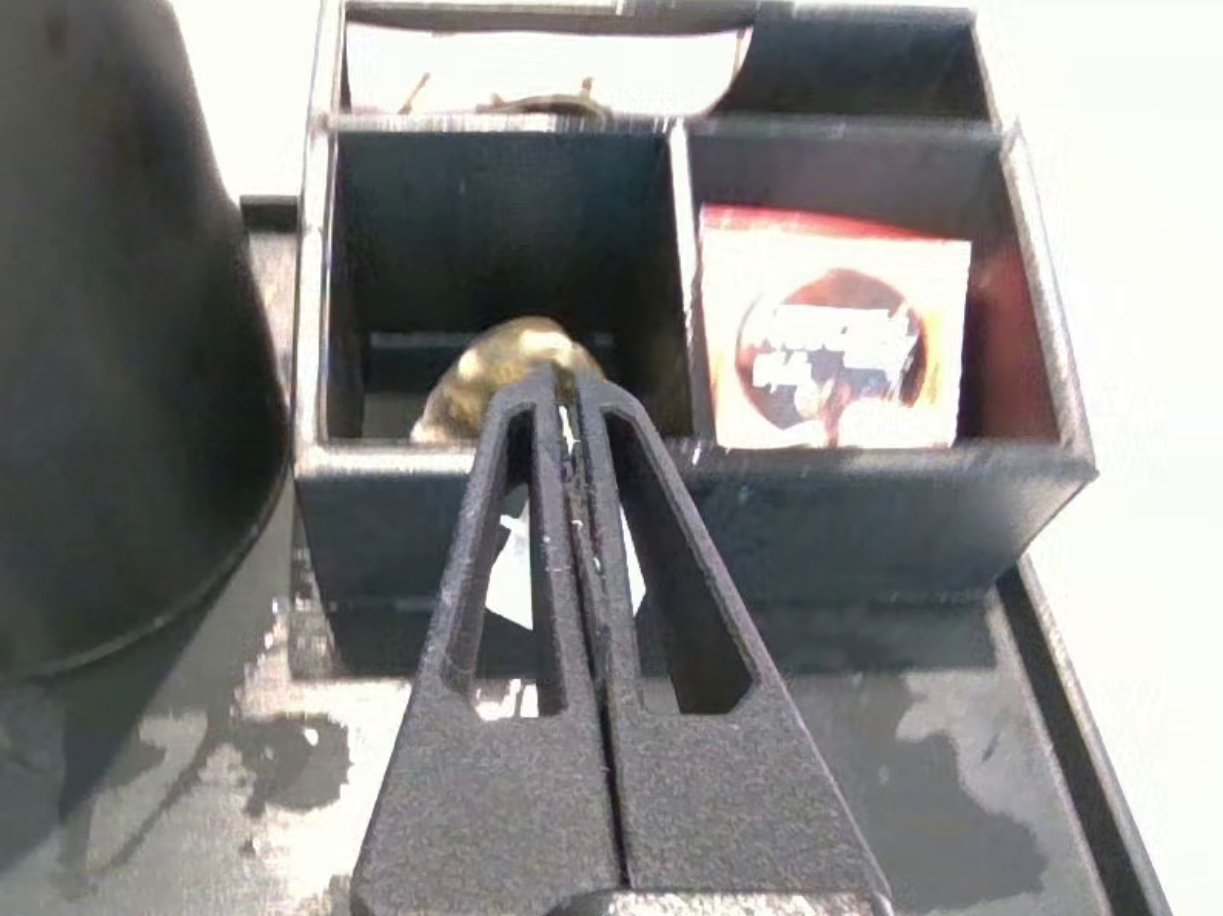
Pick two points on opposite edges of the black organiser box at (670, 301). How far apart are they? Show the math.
Actual span ≈ 16.4 cm
Edge pixels: (299, 301), (1057, 301)
Span in pixels = 1057 − 299 = 758 px
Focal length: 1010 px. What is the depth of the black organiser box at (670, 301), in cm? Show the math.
Distance from the camera = focal length × actual span / span in pixels = 1010 × 16.4 / 758 = 21.9 cm
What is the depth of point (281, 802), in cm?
21.7
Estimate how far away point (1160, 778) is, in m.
0.235
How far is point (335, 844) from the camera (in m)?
0.213
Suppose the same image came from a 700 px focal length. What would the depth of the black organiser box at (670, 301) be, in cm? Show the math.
Distance from the camera = focal length × actual span / span in pixels = 700 × 16.4 / 758 = 15.1 cm
